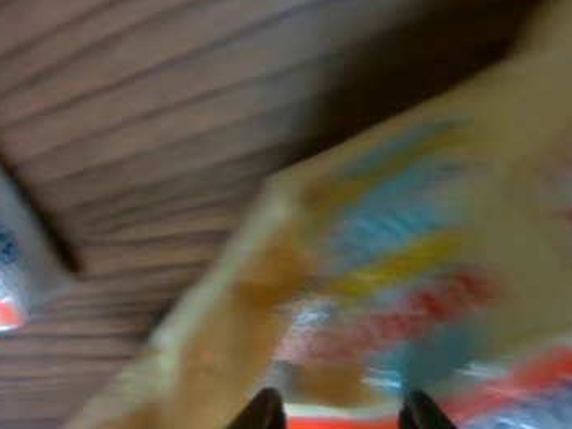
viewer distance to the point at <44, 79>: 132 mm.
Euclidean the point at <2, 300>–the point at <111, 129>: 53 mm.
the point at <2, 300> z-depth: 141 mm.
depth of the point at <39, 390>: 203 mm.
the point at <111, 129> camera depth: 134 mm.
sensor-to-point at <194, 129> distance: 128 mm.
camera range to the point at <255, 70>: 116 mm.
